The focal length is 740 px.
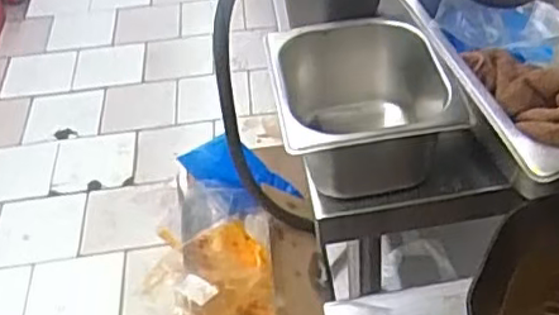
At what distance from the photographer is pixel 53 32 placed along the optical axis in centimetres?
275.3

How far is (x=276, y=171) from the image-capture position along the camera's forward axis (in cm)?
152.8

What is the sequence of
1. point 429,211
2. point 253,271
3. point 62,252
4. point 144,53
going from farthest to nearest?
point 144,53
point 62,252
point 253,271
point 429,211

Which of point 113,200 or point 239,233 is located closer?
point 239,233

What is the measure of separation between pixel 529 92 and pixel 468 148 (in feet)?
0.261

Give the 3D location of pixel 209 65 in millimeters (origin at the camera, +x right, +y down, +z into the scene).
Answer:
(-217, -290, 2354)

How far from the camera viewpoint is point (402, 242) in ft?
4.963

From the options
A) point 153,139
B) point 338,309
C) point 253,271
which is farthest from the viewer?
point 153,139

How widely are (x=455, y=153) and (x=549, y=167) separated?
13.6 cm

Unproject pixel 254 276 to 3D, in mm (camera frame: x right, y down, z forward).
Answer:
(-40, 205, 1324)

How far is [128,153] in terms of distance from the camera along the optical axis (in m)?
2.088

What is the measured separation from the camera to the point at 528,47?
0.707 metres

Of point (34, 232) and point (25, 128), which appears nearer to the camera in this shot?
point (34, 232)

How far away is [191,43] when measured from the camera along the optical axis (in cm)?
236.2

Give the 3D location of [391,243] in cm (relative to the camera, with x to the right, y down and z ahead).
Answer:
(22.9, 17.5, 151.3)

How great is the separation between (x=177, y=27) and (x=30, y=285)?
103.6 centimetres

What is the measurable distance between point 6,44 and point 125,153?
36.18 inches

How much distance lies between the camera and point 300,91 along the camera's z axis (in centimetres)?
81.2

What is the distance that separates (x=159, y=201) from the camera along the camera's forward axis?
1.649 meters

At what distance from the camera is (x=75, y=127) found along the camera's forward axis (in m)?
2.143

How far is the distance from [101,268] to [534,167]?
1.421 meters

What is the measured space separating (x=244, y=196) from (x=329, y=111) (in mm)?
730

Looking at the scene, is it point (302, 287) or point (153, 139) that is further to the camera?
point (153, 139)
